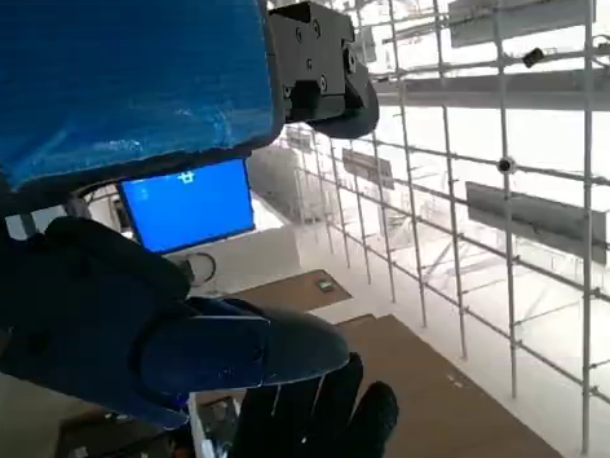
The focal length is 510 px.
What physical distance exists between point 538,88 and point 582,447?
176.3 cm

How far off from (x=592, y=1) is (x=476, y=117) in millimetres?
1062

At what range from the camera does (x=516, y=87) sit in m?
2.698

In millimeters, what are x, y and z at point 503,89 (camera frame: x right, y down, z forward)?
(1036, -727, 2694)

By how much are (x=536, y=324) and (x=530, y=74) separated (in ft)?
4.811

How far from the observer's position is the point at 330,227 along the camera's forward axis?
5191 mm

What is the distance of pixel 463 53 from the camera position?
9.966 ft

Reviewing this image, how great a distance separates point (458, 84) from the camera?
315.3 cm

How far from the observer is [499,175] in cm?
312.3

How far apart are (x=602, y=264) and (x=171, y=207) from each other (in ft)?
7.310

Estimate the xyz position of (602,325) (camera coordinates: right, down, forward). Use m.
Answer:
(1.554, 0.504, 2.686)

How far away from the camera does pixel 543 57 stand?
2474 mm

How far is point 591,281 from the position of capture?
266.6 cm

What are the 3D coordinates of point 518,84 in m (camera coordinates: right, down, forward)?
(1.113, -0.751, 2.687)

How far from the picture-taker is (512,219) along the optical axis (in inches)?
122.11

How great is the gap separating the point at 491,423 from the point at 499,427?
0.135 feet

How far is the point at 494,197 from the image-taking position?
3.193 m

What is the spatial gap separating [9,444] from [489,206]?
2.999 meters
